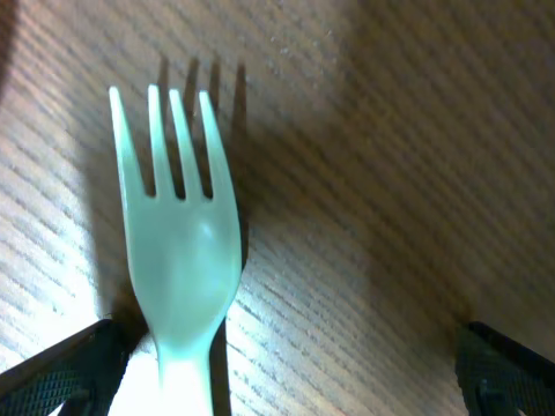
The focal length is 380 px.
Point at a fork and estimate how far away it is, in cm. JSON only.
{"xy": [184, 246], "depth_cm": 8.2}
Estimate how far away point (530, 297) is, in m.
0.090
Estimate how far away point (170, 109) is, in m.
0.077
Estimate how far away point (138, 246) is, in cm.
8.2
